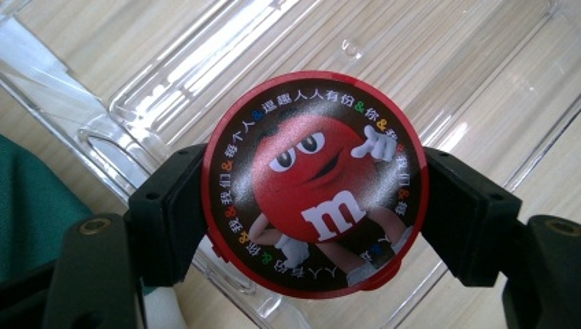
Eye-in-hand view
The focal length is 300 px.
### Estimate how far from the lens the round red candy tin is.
approx. 7.5 cm

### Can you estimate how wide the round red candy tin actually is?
approx. 5.8 cm

